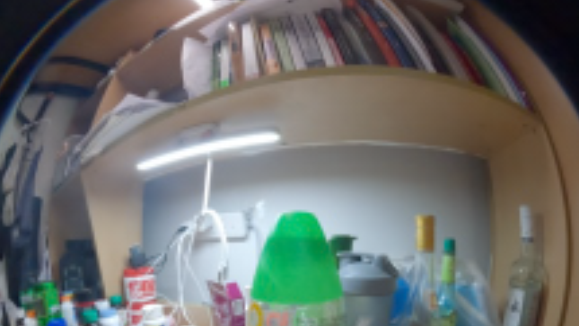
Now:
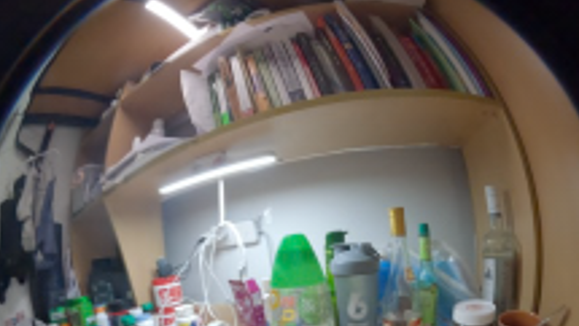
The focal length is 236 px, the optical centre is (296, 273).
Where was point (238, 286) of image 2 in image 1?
[217, 289]
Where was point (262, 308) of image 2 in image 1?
[243, 319]
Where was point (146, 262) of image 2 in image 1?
[120, 249]
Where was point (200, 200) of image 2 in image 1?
[186, 184]
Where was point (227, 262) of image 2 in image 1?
[208, 258]
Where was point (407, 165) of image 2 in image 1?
[426, 170]
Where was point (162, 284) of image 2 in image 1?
[134, 275]
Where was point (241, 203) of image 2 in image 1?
[231, 192]
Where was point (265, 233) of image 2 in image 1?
[255, 227]
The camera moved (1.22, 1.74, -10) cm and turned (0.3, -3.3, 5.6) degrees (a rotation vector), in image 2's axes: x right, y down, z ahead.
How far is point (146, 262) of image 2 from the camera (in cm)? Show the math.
Match in image 1: (120, 249)
Lens distortion: too large to triangulate
Depth ≈ 66.5 cm
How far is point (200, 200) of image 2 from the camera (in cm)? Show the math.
Match in image 1: (186, 184)
Lens distortion: too large to triangulate
Depth ≈ 82.8 cm
